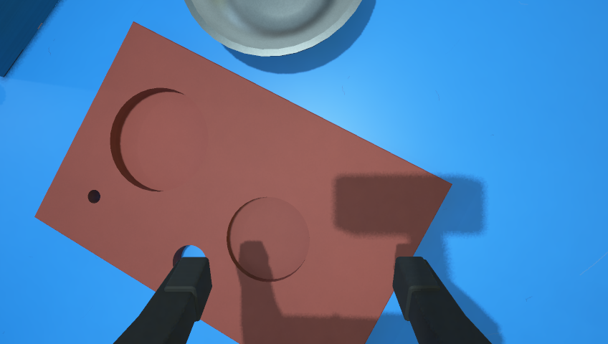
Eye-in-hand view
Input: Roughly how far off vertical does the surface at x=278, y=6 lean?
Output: around 90 degrees
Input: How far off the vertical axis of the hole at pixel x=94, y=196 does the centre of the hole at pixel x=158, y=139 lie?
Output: around 44 millimeters
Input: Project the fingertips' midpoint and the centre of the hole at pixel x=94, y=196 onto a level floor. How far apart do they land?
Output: around 112 millimeters
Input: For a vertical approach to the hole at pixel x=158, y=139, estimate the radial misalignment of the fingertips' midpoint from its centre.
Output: around 92 millimeters
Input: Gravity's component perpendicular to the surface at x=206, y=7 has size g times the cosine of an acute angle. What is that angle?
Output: around 58 degrees
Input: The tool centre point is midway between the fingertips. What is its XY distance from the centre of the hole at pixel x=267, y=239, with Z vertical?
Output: around 21 millimeters
